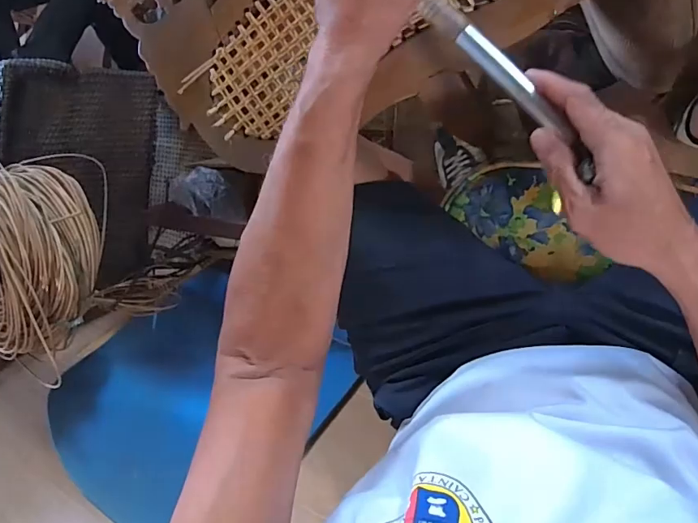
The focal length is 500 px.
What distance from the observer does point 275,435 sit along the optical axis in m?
0.288

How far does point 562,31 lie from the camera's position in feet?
2.451

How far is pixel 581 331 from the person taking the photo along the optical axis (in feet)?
1.318

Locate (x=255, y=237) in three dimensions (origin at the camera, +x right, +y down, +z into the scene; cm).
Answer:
(-6.2, -1.6, 32.6)

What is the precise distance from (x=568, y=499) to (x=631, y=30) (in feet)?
1.453

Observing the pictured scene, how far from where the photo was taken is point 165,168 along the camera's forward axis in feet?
4.145

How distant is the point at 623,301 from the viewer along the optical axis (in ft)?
1.332

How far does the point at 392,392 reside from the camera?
480 mm

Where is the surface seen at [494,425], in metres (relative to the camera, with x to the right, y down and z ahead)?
(0.088, 0.104, 0.293)

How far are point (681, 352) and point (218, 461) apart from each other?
0.372 m

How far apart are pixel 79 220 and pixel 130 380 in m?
0.319

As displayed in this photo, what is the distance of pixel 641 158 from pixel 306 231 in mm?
214

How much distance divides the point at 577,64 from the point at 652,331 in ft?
1.842

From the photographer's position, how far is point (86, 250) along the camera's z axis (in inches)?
25.84

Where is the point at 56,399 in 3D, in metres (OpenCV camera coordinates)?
(-0.553, 0.259, 0.793)

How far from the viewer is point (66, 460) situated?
27.37 inches

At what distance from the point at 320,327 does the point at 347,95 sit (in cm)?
15.7

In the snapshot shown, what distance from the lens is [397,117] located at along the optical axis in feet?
3.077
